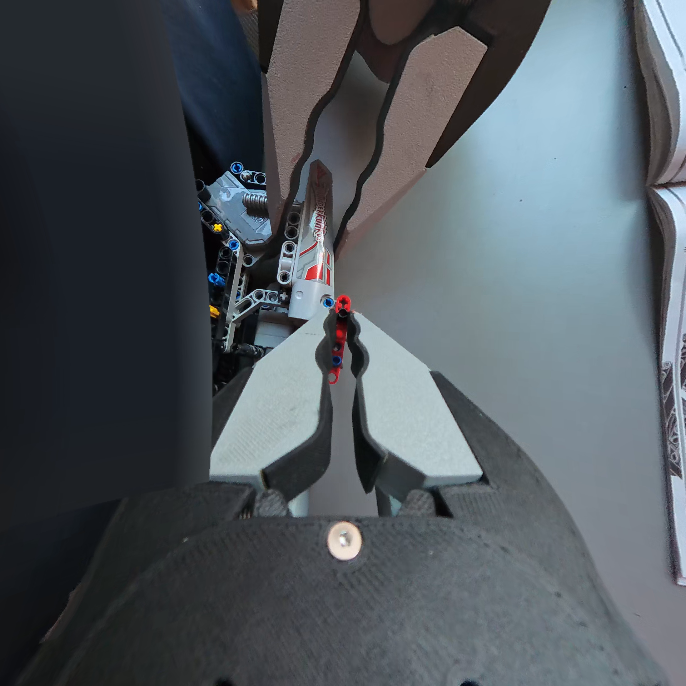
Query: Estimate the camera's range to the red connector at (343, 302). (in inches) No need to be exact. Tell me briefly.
Result: About 6in from the camera.
Query: How far from the camera would you say the open instruction booklet at (668, 259) is? (in inches) No need to be exact. Tell me briefly.
Result: Somewhere near 5in.
Query: How far does the camera sit from the point at (599, 343)? (in inches) No need to be exact. Tell me briefly.
Result: 6in, roughly.
Query: At what distance from the camera does the point at (208, 7) appear? (in inches) No need to be exact. Tell me briefly.
Result: Its depth is about 7in.
Query: Is the point at (180, 524) nearer to the camera than the point at (580, 403), or the other way round? Tell me briefly.
Result: Closer: the point at (180, 524)
